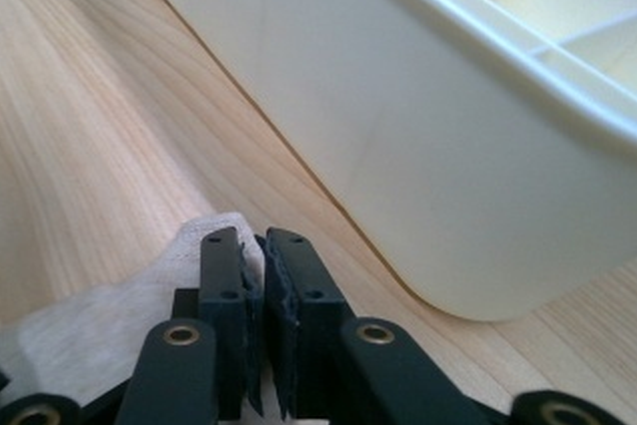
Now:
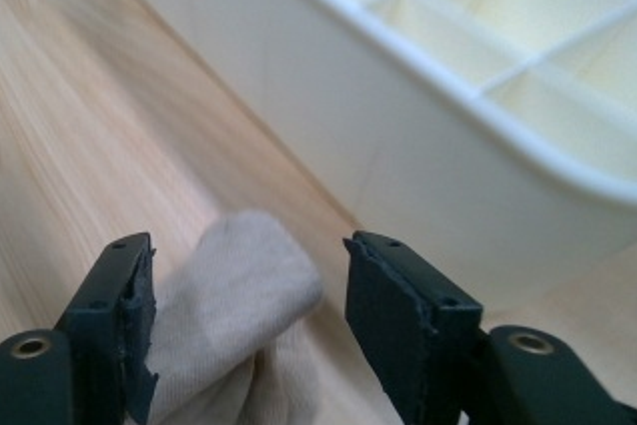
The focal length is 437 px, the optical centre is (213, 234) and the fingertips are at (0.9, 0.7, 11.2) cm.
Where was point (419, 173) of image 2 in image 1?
[422, 141]
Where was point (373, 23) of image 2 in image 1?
out of view
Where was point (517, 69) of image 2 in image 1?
[546, 48]
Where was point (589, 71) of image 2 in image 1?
[612, 69]
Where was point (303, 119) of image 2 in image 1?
[295, 86]
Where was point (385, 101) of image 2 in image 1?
[389, 47]
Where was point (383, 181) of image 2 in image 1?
[379, 157]
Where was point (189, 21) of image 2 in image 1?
out of view
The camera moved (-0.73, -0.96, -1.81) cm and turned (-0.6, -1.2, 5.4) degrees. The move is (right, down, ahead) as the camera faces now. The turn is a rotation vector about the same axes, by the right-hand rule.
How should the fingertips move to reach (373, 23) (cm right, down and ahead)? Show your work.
Same point in image 1: out of view, so can't triangulate
Depth: about 10.8 cm
Right of the camera = (x - centre x) * depth / focal length = (373 - 213) * 10.8 / 437 = 4.0 cm
Down from the camera = (y - centre y) * depth / focal length = (23 - 234) * 10.8 / 437 = -5.2 cm
From the fingertips = (right, down, depth) - fingertips = (4.0, -5.2, 10.8) - (0.9, 0.7, 11.2) = (3.1, -5.9, -0.4) cm
Would the fingertips close on that exact spot? no
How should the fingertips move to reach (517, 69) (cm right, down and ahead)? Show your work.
Same point in image 1: (546, 48)
Lens distortion: small
Without the rotation = (546, 48) rotated by (0.6, 1.2, -5.4) degrees = (543, 8)
Parallax in y = 8 - 69 = -61 px
Pixels from centre = 8 - 234 = -226 px
Depth = (focal length * move down - pixels from centre * move ahead) / parallax = (437 * (-0.96) - (-226) * (-1.81)) / (-61) = (-419.52 - 409.06) / (-61) = -828.58 / (-61) = 13.6 cm
Right of the camera: about 9.6 cm
Down from the camera: about -5.2 cm
From the fingertips = (right, down, depth) - fingertips = (9.6, -5.2, 13.6) - (0.9, 0.7, 11.2) = (8.7, -5.9, 2.4) cm
Would the fingertips close on that exact spot? no
